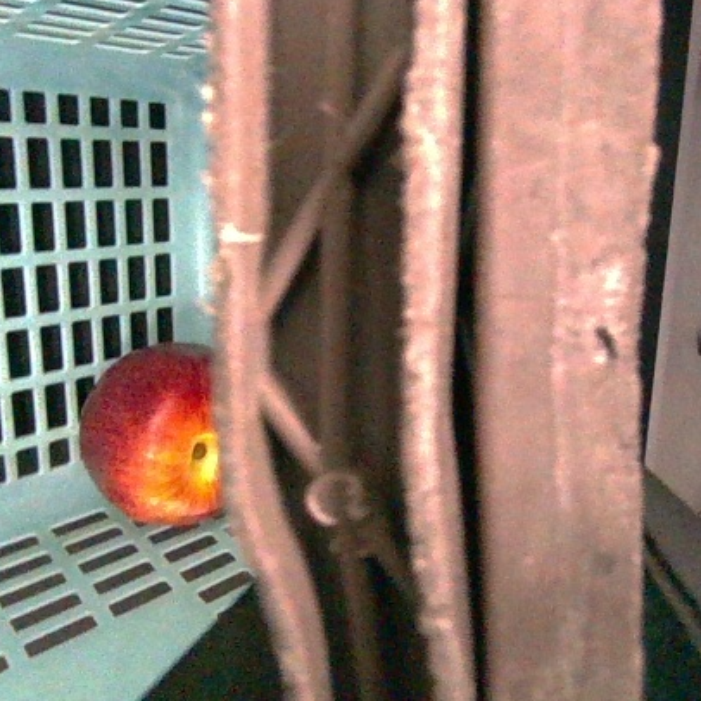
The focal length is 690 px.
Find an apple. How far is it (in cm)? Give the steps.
Pixel: (147, 434)
Endpoints: (144, 348), (153, 522)
Apparent size = sqrt((153 - 144)^2 + (522 - 348)^2) = 174 px
Physical size: about 7.9 cm
Distance = focal length * physical size / apparent size = 690 * 7.9 / 174 = 31.3 cm
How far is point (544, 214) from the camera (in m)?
0.078
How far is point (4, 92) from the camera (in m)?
0.279
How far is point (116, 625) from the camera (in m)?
0.285
